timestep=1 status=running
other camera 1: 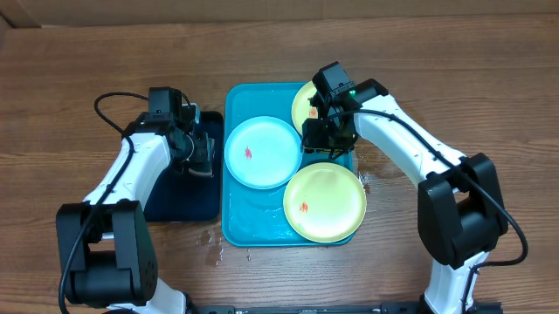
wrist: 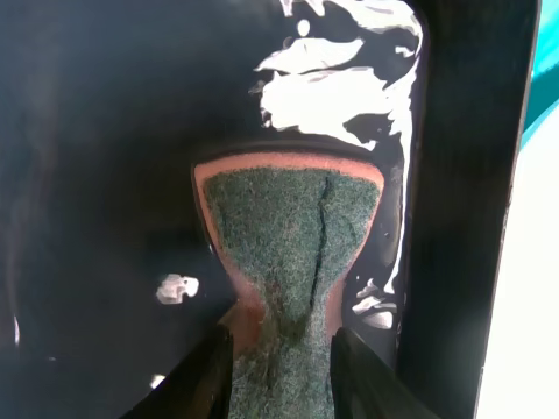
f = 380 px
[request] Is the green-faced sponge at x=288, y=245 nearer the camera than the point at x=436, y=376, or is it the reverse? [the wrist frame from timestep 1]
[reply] The green-faced sponge at x=288, y=245.
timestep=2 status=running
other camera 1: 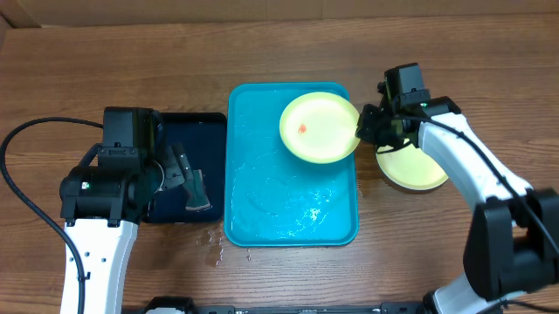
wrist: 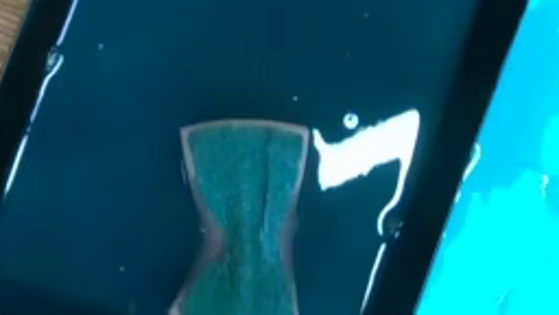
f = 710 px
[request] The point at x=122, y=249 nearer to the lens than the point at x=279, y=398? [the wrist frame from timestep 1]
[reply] Nope.
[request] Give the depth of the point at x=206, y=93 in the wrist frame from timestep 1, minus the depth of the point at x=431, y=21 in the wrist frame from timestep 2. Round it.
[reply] -21cm.
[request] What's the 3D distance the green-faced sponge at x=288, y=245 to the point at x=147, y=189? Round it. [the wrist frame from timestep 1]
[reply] 6cm.
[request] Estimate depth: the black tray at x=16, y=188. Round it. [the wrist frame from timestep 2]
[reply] 30cm.
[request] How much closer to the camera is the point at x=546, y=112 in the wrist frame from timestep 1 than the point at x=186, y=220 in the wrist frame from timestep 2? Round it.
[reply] 19cm.
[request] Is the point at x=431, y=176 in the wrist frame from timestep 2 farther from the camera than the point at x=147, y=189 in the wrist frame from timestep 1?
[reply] Yep.
